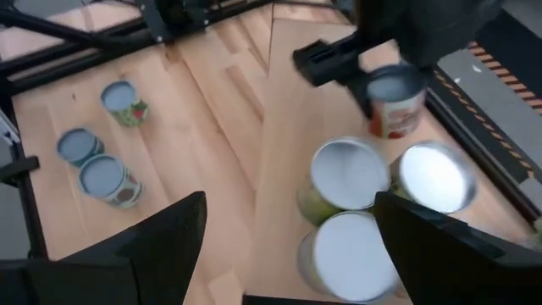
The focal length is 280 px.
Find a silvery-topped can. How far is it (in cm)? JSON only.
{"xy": [123, 102], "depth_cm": 47.7}
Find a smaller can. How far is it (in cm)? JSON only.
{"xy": [107, 182], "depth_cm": 39.8}
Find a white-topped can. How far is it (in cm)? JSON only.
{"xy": [345, 263], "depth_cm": 21.0}
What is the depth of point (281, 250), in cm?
30.3
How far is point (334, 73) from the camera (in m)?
0.250
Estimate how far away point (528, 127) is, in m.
1.536
